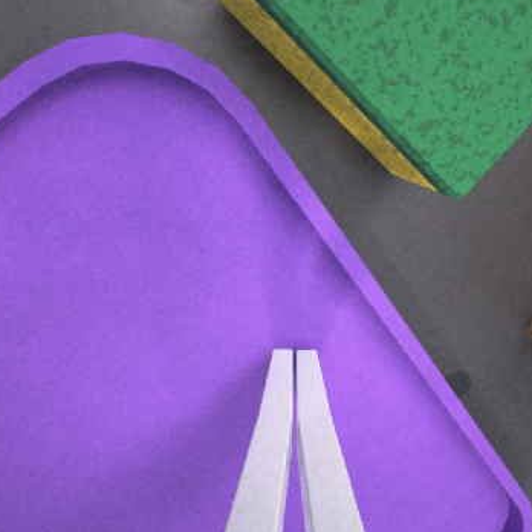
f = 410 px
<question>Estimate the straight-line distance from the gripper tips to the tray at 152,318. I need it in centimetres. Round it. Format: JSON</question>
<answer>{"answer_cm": 4}</answer>
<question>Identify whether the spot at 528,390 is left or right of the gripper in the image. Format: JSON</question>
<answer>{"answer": "right"}</answer>
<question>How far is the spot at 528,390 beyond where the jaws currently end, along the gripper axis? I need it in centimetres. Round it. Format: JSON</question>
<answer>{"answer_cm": 2}</answer>
